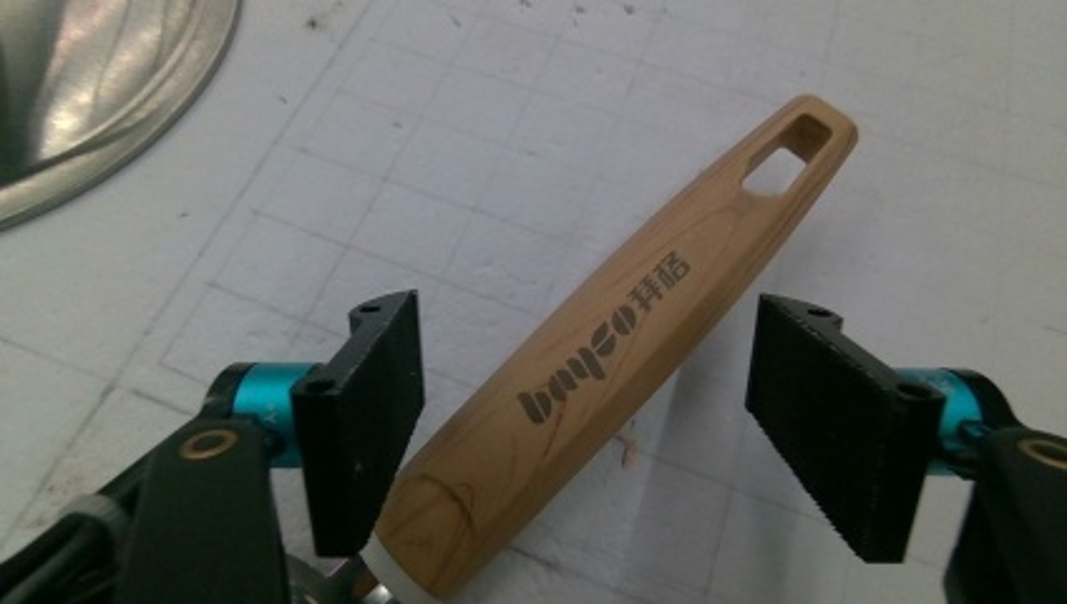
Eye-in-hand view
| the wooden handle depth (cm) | 9.7 |
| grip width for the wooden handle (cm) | 2.3 |
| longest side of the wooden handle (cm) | 11.7 |
